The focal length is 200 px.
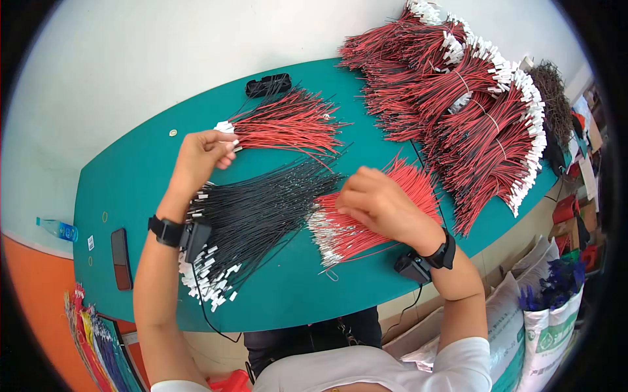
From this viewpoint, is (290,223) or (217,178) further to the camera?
(217,178)

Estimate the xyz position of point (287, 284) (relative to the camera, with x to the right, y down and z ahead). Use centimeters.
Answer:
(-3.1, 15.5, 30.6)

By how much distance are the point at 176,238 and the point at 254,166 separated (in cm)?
20.3

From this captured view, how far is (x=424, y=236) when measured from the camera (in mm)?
226

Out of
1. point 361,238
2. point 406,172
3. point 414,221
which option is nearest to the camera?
point 414,221

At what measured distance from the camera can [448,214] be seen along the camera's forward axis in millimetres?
318

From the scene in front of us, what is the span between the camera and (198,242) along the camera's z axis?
0.847 ft

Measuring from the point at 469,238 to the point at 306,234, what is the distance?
1.090ft

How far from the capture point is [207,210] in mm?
329

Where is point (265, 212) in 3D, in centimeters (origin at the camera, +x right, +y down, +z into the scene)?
(-6.8, 3.6, 32.4)

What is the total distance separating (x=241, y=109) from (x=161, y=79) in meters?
0.383

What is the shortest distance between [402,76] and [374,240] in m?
0.356

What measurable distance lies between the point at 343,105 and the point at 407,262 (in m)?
0.341

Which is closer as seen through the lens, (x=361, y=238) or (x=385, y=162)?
(x=361, y=238)

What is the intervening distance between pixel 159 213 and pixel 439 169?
1.615ft

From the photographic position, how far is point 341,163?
1.208ft

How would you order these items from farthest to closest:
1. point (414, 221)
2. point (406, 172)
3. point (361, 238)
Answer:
1. point (406, 172)
2. point (361, 238)
3. point (414, 221)

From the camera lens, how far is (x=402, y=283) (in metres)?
0.293

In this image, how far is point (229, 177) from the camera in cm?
37.0

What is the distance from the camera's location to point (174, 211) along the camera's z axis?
224 mm

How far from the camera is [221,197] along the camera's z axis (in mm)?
342

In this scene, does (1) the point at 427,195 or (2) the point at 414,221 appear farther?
(1) the point at 427,195

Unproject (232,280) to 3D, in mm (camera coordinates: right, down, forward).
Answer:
(-128, 155, 306)
